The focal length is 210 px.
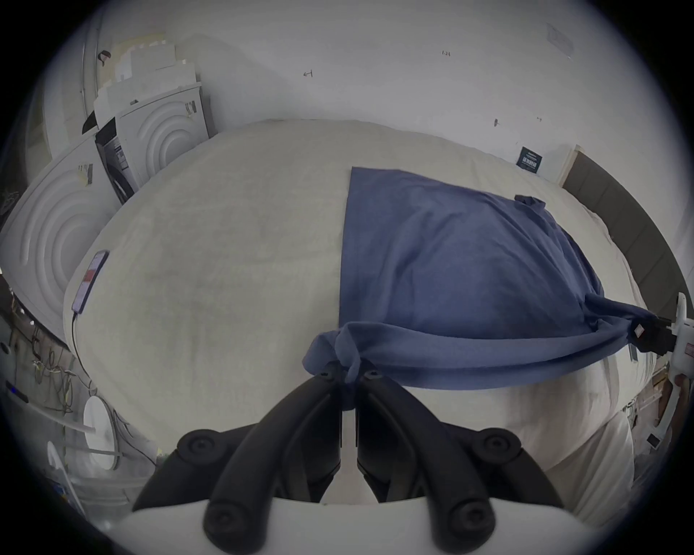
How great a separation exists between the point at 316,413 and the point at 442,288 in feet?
0.682

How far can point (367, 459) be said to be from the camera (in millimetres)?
77

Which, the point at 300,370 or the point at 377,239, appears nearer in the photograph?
the point at 300,370

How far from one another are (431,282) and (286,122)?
95.6 centimetres

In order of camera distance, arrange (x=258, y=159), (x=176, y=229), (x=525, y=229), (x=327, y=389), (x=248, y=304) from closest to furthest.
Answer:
(x=327, y=389) → (x=248, y=304) → (x=176, y=229) → (x=525, y=229) → (x=258, y=159)

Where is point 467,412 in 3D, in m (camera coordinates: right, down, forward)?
(0.119, 0.133, 0.152)

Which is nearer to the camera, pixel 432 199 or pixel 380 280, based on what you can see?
pixel 380 280

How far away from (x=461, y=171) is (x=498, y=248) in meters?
0.321

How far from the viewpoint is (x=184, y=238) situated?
27.0 cm

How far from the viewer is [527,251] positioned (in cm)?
28.5

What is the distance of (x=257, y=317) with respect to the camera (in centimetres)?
20.3

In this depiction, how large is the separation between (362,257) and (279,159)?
37.6cm

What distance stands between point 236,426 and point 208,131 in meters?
1.525

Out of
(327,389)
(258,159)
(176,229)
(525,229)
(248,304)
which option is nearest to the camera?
(327,389)

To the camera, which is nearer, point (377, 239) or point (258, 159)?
point (377, 239)

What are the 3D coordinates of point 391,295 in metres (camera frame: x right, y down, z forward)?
(0.048, 0.019, 0.218)

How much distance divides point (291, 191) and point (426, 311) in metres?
0.300

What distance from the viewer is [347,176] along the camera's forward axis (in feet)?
1.255

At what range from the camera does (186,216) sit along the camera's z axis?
305mm

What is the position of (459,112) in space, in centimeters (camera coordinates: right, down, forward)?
(56.5, -83.3, 70.2)

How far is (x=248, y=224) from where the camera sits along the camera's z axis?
287 millimetres

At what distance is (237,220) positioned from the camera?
0.293 meters

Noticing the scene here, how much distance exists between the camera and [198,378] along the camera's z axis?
0.519 ft
